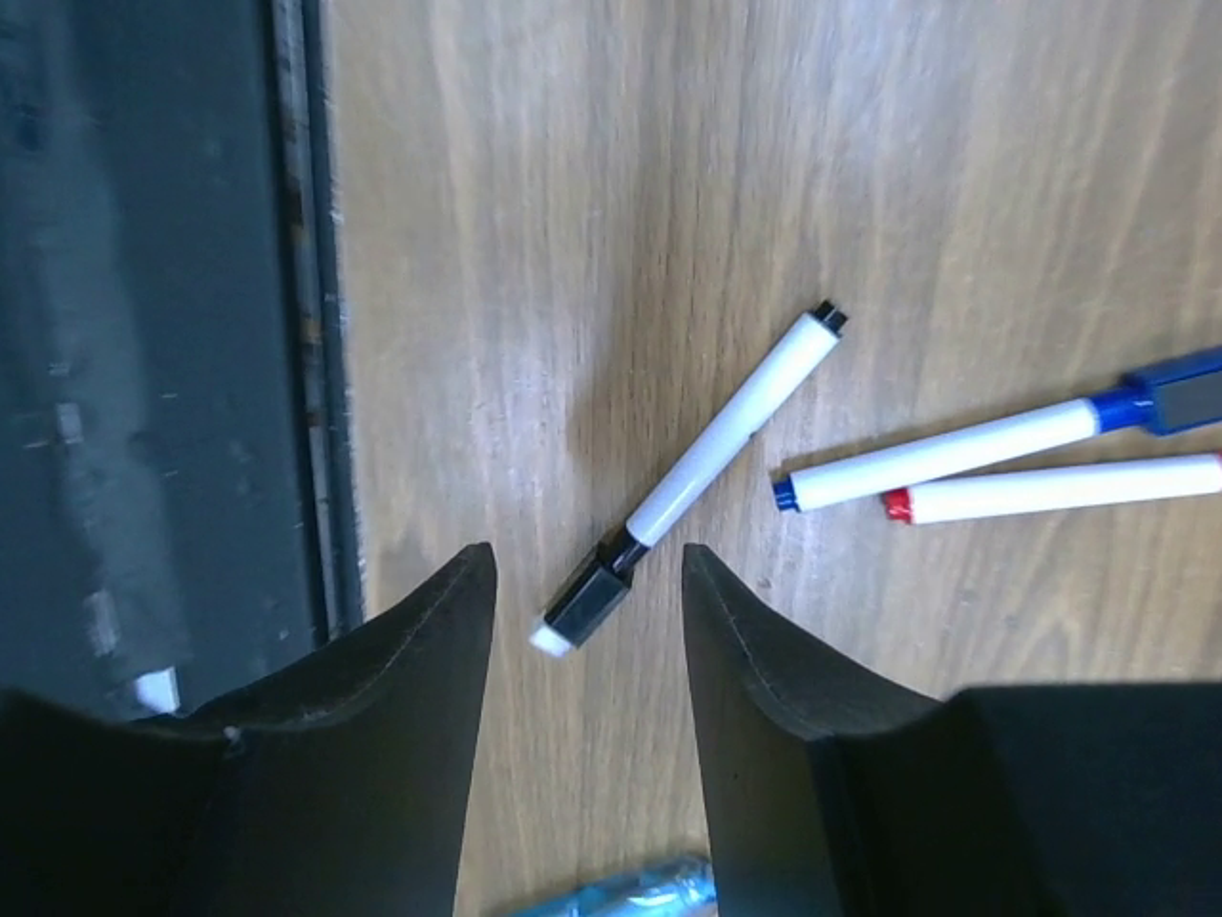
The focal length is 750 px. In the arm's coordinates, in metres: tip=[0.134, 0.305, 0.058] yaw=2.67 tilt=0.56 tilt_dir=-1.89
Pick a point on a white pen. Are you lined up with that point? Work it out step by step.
White pen: at (600, 583)
Spot straight below the gripper: (608, 484)
Error right in the picture ≈ -0.001 m
Error up in the picture ≈ -0.022 m
Picture right, in the arm's axes = (cos(yaw), sin(yaw)) = (cos(2.67), sin(2.67)) = (-0.891, 0.454)
Picture up, in the arm's axes = (-sin(yaw), cos(yaw)) = (-0.454, -0.891)
Move = error right × picture right + error up × picture up = -0.001 × (-0.891, 0.454) + (-0.022) × (-0.454, -0.891) = (0.011, 0.019) m
Target = tip + move = (0.134, 0.305) + (0.011, 0.019) = (0.145, 0.324) m
Length of the move = √(0.011² + 0.019²) = 0.022 m
Lined up (within 0.02 m)? 0.022 ≥ 0.02, so no
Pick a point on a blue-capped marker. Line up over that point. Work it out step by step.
Blue-capped marker: at (1173, 396)
Spot straight below the gripper: (608, 484)
Error right in the picture ≈ 0.122 m
Error up in the picture ≈ 0.029 m
Picture right, in the arm's axes = (cos(yaw), sin(yaw)) = (cos(2.67), sin(2.67)) = (-0.891, 0.454)
Picture up, in the arm's axes = (-sin(yaw), cos(yaw)) = (-0.454, -0.891)
Move = error right × picture right + error up × picture up = 0.122 × (-0.891, 0.454) + 0.029 × (-0.454, -0.891) = (-0.122, 0.030) m
Target = tip + move = (0.134, 0.305) + (-0.122, 0.030) = (0.012, 0.335) m
Length of the move = √((-0.122)² + 0.030²) = 0.126 m
Lined up before the move (within 0.02 m)? 0.126 ≥ 0.02, so no
